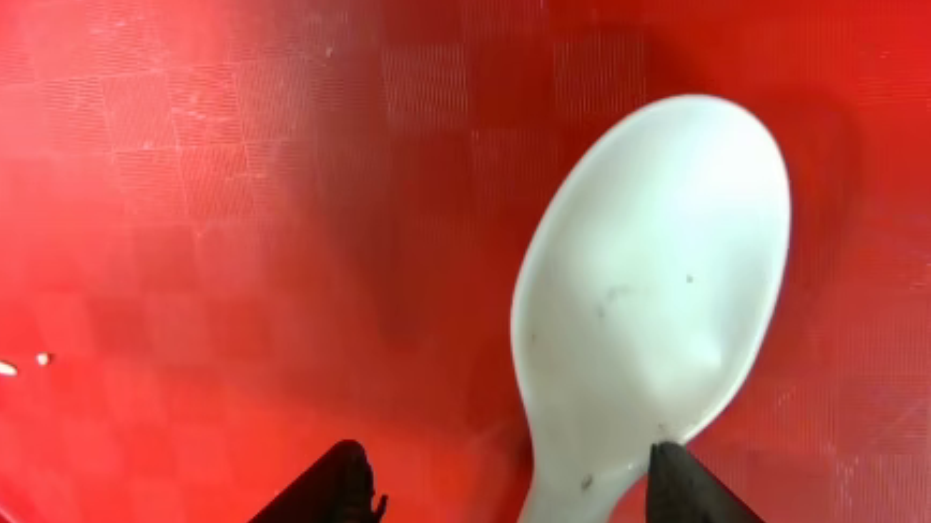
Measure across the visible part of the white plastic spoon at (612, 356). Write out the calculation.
True size: about 3.2 cm
Endpoints: (512, 323), (732, 396)
Apparent size = sqrt((732 - 512)^2 + (396 - 323)^2) = 232 px
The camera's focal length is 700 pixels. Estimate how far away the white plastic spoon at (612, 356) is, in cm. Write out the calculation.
Distance from the camera = focal length * true size / apparent size = 700 * 3.2 / 232 = 9.7 cm
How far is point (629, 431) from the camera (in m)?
0.100
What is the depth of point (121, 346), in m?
0.125
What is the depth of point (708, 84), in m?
0.093
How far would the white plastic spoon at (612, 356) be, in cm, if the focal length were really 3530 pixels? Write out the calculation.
Distance from the camera = focal length * true size / apparent size = 3530 * 3.2 / 232 = 48.7 cm
